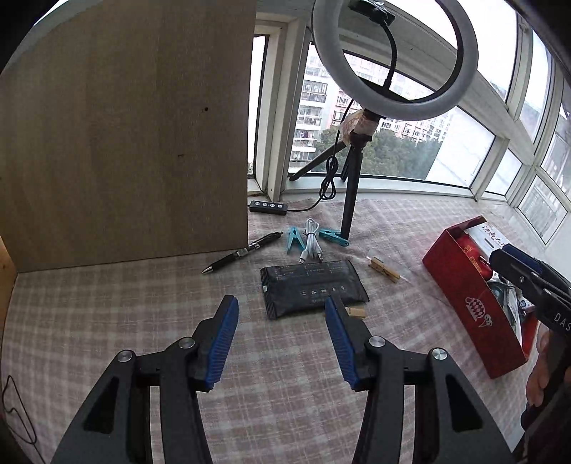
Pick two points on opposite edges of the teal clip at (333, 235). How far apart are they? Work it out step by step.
True size ~ 5.5 cm
Edge pixels: (319, 230), (349, 241)
Apparent size = sqrt((349 - 319)**2 + (241 - 230)**2) = 32 px
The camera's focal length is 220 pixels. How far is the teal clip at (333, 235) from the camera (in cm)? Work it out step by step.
Depth = focal length * true size / apparent size = 220 * 5.5 / 32 = 37.8 cm
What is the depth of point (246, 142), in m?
0.247
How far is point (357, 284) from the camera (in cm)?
31.0
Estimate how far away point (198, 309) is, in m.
0.261
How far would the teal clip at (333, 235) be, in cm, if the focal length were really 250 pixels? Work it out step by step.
Depth = focal length * true size / apparent size = 250 * 5.5 / 32 = 43.0 cm
